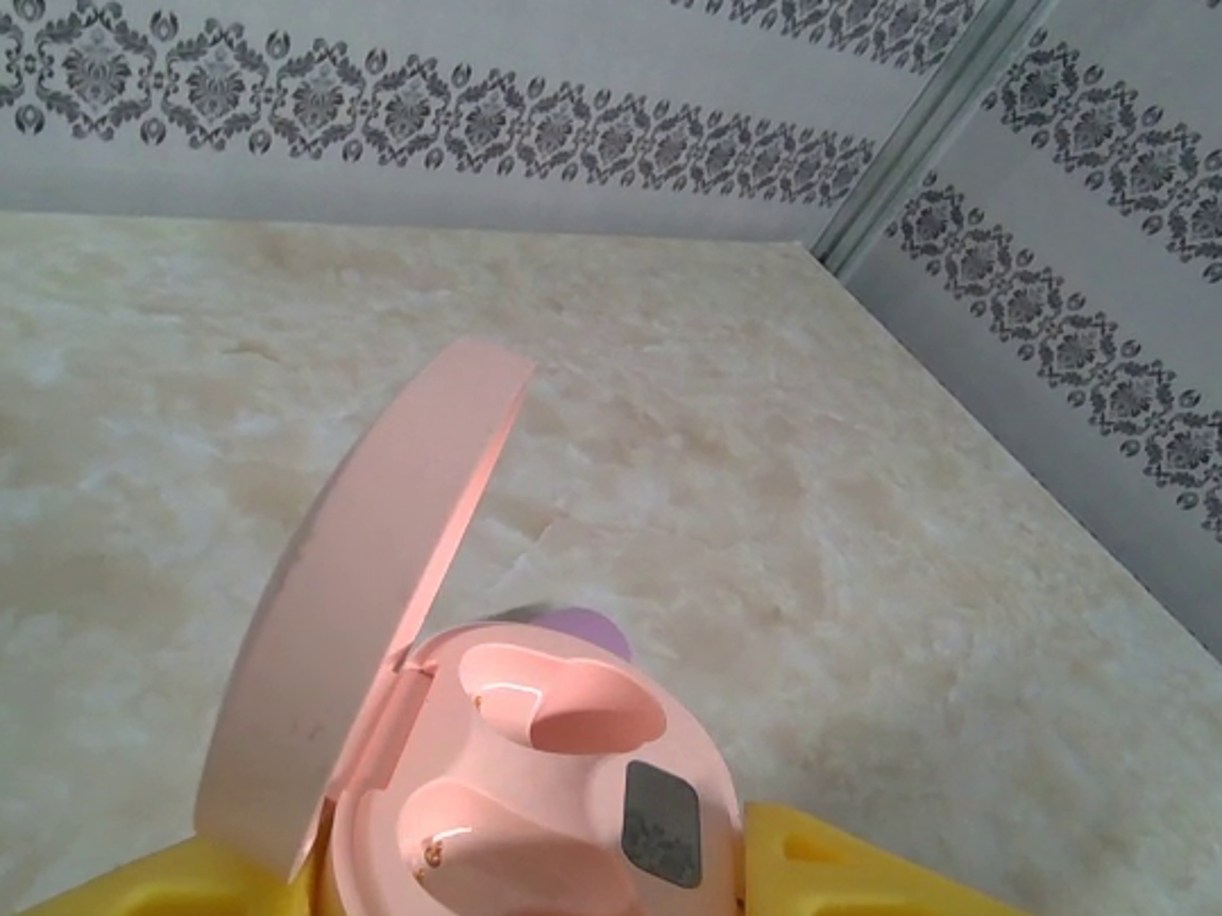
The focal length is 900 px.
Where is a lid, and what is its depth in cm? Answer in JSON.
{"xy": [348, 597], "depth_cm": 7.0}
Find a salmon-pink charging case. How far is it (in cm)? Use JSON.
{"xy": [524, 812], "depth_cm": 8.4}
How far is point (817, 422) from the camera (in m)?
0.644
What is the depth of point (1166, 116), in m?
0.683
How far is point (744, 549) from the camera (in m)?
0.514
